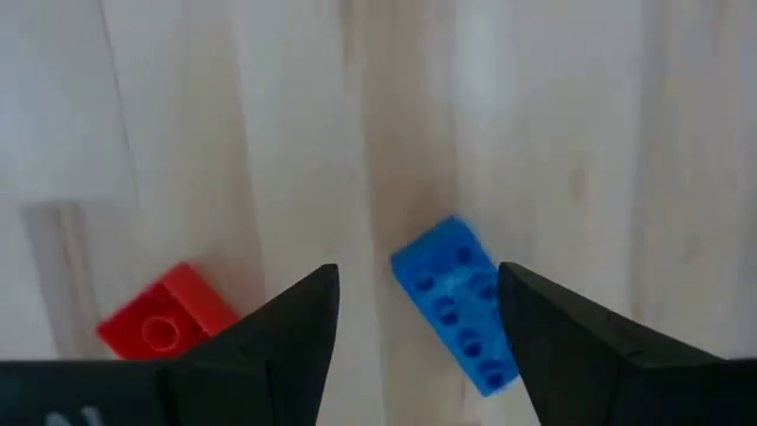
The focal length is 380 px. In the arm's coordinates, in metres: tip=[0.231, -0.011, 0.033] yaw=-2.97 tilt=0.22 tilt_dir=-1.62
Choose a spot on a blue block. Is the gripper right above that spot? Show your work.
Blue block: pixel (445, 271)
Spot straight below the gripper: (407, 248)
Gap right in the picture ≈ 0.012 m
Gap up in the picture ≈ -0.006 m
Picture right, in the arm's axes = (cos(yaw), sin(yaw)) = (cos(-2.97), sin(-2.97)) = (-0.985, -0.171)
Picture up, in the arm's axes = (-sin(yaw), cos(yaw)) = (0.171, -0.985)
Move = gap right * picture right + gap up * picture up = 0.012 * (-0.985, -0.171) + (-0.006) * (0.171, -0.985) = (-0.013, 0.004) m
New position = tip + move = (0.231, -0.011) + (-0.013, 0.004) = (0.218, -0.007) m
Distance to move = sqrt((-0.013)^2 + 0.004^2) = 0.014 m
Lined up (within 0.02 m)? 0.014 < 0.02, so yes
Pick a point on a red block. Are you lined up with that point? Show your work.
Red block: pixel (178, 314)
Spot straight below the gripper: (407, 248)
Gap right in the picture ≈ -0.083 m
Gap up in the picture ≈ -0.022 m
Picture right, in the arm's axes = (cos(yaw), sin(yaw)) = (cos(-2.97), sin(-2.97)) = (-0.985, -0.171)
Picture up, in the arm's axes = (-sin(yaw), cos(yaw)) = (0.171, -0.985)
Move = gap right * picture right + gap up * picture up = -0.083 * (-0.985, -0.171) + (-0.022) * (0.171, -0.985) = (0.078, 0.036) m
New position = tip + move = (0.231, -0.011) + (0.078, 0.036) = (0.309, 0.025) m
Distance to move = sqrt(0.078^2 + 0.036^2) = 0.086 m
Lined up (within 0.02 m)? 0.086 >= 0.02, so no
